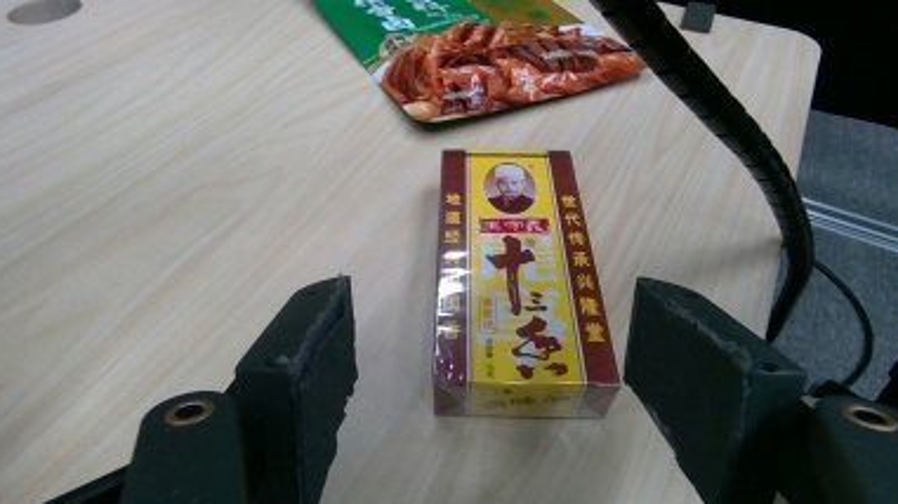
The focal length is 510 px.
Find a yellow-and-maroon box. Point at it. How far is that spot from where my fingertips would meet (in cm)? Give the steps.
Where the fingertips would meet: at (491, 316), depth: about 11.4 cm
Yellow-and-maroon box: at (526, 363), depth: about 16.2 cm
Ahead = object depth - fingertip depth = 16.2 - 11.4 = 4.8 cm
Right of the fingertips: about 1.5 cm
Down from the fingertips: about 1.8 cm
Distance = sqrt(ahead^2 + right^2 + down^2) = sqrt(4.8^2 + 1.5^2 + 1.8^2) = 5.3 cm
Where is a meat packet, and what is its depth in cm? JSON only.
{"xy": [467, 57], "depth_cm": 31.1}
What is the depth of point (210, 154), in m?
0.27
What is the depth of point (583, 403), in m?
0.17
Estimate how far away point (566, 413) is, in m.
0.17
